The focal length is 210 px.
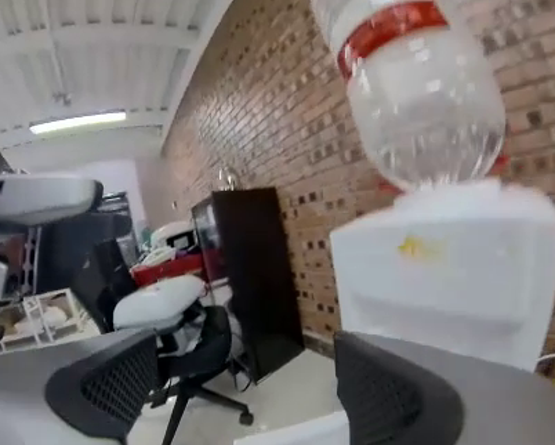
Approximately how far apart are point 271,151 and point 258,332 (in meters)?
1.01

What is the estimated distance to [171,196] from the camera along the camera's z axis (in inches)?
122.87

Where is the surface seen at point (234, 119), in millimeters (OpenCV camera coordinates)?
(-299, -746, 1394)

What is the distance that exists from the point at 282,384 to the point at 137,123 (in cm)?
366.4

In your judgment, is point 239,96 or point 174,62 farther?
point 174,62

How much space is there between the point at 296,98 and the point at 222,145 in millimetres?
813

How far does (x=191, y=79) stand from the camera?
1.79m

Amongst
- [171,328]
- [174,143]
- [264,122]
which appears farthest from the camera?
[174,143]

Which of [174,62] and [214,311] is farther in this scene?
[174,62]

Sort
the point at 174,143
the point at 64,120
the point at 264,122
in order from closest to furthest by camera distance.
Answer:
the point at 264,122 → the point at 64,120 → the point at 174,143

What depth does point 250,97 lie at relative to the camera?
1.20 metres

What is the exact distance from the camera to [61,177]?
90 millimetres

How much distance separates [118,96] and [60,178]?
10.555 feet

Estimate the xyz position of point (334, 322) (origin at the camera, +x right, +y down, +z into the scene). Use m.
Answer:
(0.322, 0.541, 1.069)

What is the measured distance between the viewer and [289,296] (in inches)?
46.80

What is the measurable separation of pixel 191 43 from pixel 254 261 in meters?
2.20

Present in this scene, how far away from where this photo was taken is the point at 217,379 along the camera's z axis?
3.400 feet

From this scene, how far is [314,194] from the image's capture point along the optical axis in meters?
1.03

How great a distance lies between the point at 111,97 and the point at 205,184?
1.93 metres

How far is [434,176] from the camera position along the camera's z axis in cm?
26.2

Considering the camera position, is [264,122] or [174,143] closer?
[264,122]

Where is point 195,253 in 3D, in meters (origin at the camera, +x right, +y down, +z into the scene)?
(-0.530, 0.203, 1.272)

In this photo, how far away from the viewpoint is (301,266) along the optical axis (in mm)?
1195
